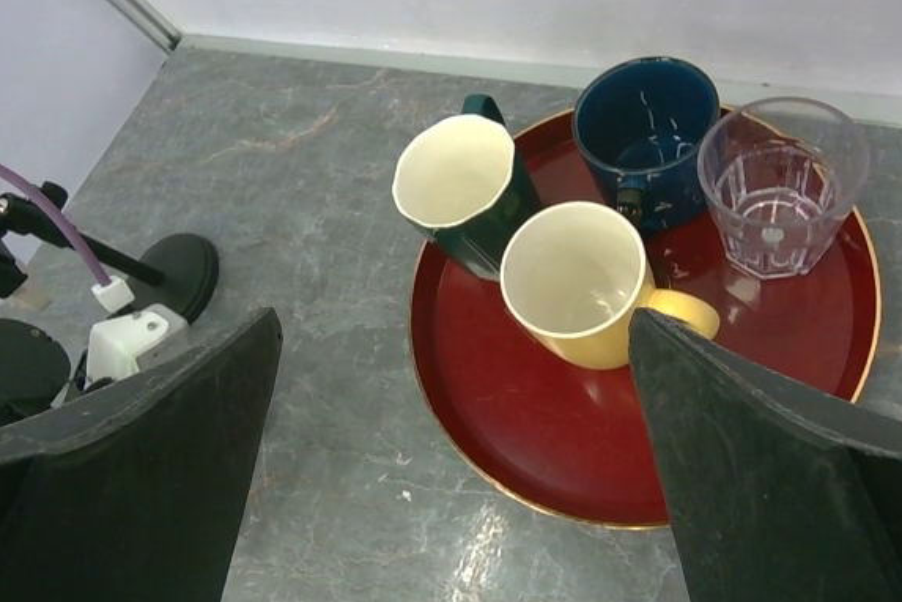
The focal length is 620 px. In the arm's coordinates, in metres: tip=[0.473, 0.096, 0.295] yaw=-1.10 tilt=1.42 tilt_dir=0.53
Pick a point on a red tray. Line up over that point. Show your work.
Red tray: at (553, 431)
Going straight down, the gripper lands at: (624, 495)
Offset right in the picture ≈ -0.040 m
Offset up in the picture ≈ 0.043 m
Picture right, in the arm's axes = (cos(yaw), sin(yaw)) = (cos(-1.10), sin(-1.10)) = (0.454, -0.891)
Picture up, in the arm's axes = (-sin(yaw), cos(yaw)) = (0.891, 0.454)
Move = offset right × picture right + offset up × picture up = -0.040 × (0.454, -0.891) + 0.043 × (0.891, 0.454) = (0.020, 0.055) m
Target = tip + move = (0.473, 0.096) + (0.020, 0.055) = (0.493, 0.151) m
Length of the move = √(0.020² + 0.055²) = 0.059 m
Lined up already (within 0.02 m)? 0.059 ≥ 0.02, so no
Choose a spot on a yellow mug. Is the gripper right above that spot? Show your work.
Yellow mug: at (575, 276)
Going straight down, the gripper lands at: (624, 495)
Offset right in the picture ≈ 0.000 m
Offset up in the picture ≈ 0.106 m
Picture right, in the arm's axes = (cos(yaw), sin(yaw)) = (cos(-1.10), sin(-1.10)) = (0.454, -0.891)
Picture up, in the arm's axes = (-sin(yaw), cos(yaw)) = (0.891, 0.454)
Move = offset right × picture right + offset up × picture up = 0.000 × (0.454, -0.891) + 0.106 × (0.891, 0.454) = (0.094, 0.048) m
Target = tip + move = (0.473, 0.096) + (0.094, 0.048) = (0.567, 0.144) m
Length of the move = √(0.094² + 0.048²) = 0.106 m
Lined up (within 0.02 m)? 0.106 ≥ 0.02, so no
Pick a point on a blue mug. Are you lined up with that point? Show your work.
Blue mug: at (644, 115)
Going straight down, the gripper lands at: (624, 495)
Offset right in the picture ≈ 0.055 m
Offset up in the picture ≈ 0.237 m
Picture right, in the arm's axes = (cos(yaw), sin(yaw)) = (cos(-1.10), sin(-1.10)) = (0.454, -0.891)
Picture up, in the arm's axes = (-sin(yaw), cos(yaw)) = (0.891, 0.454)
Move = offset right × picture right + offset up × picture up = 0.055 × (0.454, -0.891) + 0.237 × (0.891, 0.454) = (0.236, 0.059) m
Target = tip + move = (0.473, 0.096) + (0.236, 0.059) = (0.709, 0.155) m
Length of the move = √(0.236² + 0.059²) = 0.243 m
Lined up (within 0.02 m)? 0.243 ≥ 0.02, so no
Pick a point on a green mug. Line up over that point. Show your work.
Green mug: at (462, 186)
Going straight down, the gripper lands at: (624, 495)
Offset right in the picture ≈ -0.059 m
Offset up in the picture ≈ 0.167 m
Picture right, in the arm's axes = (cos(yaw), sin(yaw)) = (cos(-1.10), sin(-1.10)) = (0.454, -0.891)
Picture up, in the arm's axes = (-sin(yaw), cos(yaw)) = (0.891, 0.454)
Move = offset right × picture right + offset up × picture up = -0.059 × (0.454, -0.891) + 0.167 × (0.891, 0.454) = (0.122, 0.128) m
Target = tip + move = (0.473, 0.096) + (0.122, 0.128) = (0.595, 0.224) m
Length of the move = √(0.122² + 0.128²) = 0.177 m
Lined up already (within 0.02 m)? 0.177 ≥ 0.02, so no
